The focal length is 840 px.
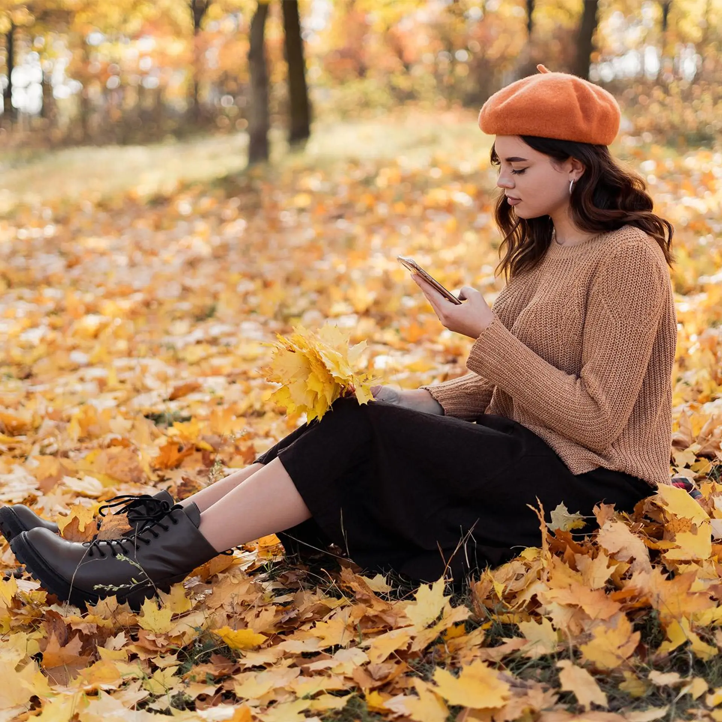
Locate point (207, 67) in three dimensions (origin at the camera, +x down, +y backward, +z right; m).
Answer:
(-9.43, -26.94, -4.94)

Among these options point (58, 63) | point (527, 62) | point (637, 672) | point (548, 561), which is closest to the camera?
point (637, 672)

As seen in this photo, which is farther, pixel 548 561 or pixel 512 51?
pixel 512 51

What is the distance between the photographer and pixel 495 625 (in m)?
2.07

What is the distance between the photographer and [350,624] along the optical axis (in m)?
2.18

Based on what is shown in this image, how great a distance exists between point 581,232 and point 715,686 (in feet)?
4.18

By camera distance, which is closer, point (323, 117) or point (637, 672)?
point (637, 672)

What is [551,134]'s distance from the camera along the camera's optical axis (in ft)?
7.59

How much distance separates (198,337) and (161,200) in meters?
6.58

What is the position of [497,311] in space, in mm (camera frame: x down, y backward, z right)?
(-158, -2697, 440)

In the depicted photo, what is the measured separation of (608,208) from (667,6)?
22.8 meters

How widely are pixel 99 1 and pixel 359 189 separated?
890 cm

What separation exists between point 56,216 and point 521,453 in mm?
10457

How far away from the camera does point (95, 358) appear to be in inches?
200

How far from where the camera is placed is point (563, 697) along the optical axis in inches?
70.9

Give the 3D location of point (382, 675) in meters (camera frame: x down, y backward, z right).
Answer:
(0.73, -1.94, 0.05)

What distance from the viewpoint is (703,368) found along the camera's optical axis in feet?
12.0

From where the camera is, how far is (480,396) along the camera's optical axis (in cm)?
278

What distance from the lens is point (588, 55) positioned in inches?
421

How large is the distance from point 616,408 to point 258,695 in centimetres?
115

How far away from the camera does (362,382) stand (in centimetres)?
226

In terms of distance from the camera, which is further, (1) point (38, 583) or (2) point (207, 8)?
(2) point (207, 8)

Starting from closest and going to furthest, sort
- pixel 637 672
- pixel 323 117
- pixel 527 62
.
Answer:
pixel 637 672 < pixel 527 62 < pixel 323 117
